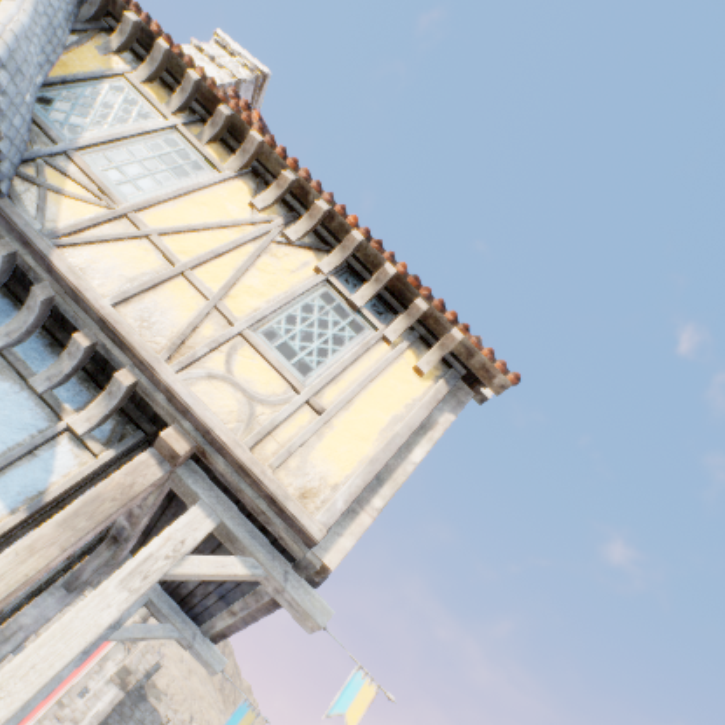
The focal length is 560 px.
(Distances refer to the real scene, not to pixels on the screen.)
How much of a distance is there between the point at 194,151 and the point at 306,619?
5066 millimetres

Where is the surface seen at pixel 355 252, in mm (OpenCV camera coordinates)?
(-118, -1215, 6494)

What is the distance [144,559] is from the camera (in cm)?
392

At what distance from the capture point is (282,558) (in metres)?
4.53

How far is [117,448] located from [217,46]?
32.8 ft

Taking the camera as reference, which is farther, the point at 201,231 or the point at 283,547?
the point at 201,231

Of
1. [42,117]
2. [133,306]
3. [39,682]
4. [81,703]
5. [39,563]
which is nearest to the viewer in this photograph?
[39,682]

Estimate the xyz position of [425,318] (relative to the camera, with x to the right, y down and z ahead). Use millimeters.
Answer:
(660, -458, 6412)

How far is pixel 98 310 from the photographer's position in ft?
14.5

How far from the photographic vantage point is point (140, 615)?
38485mm

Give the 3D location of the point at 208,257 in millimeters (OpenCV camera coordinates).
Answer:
(-1524, -1007, 5443)

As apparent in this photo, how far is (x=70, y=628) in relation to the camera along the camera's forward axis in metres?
3.42

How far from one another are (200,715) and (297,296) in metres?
79.0

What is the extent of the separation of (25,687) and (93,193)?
418 cm

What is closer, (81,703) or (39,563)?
(39,563)

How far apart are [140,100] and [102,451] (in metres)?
4.17

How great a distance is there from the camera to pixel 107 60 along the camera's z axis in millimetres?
6450

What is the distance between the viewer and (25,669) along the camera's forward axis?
10.3 ft

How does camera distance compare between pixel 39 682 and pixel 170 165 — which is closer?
pixel 39 682

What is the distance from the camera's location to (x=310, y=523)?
4.33 m

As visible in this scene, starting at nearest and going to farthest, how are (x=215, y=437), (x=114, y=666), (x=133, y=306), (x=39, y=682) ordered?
(x=39, y=682) < (x=215, y=437) < (x=133, y=306) < (x=114, y=666)

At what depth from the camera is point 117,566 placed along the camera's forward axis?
6301 mm

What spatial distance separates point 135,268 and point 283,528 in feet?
8.77
